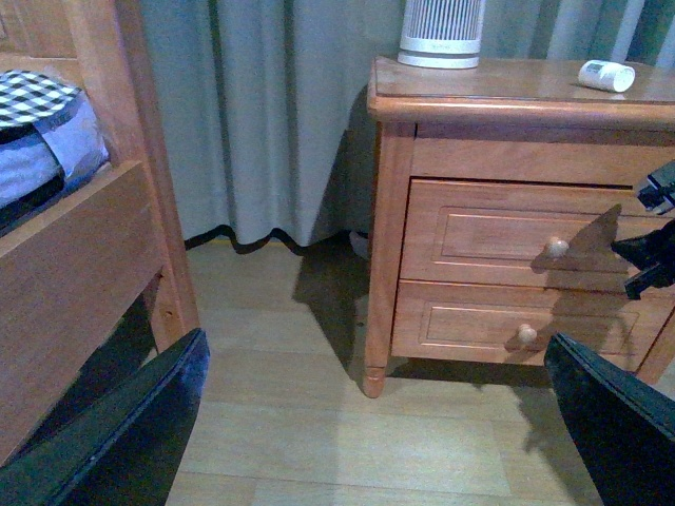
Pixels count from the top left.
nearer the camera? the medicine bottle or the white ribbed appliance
the medicine bottle
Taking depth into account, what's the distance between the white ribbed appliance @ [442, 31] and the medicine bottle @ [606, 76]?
24.4 cm
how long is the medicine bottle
6.1 cm
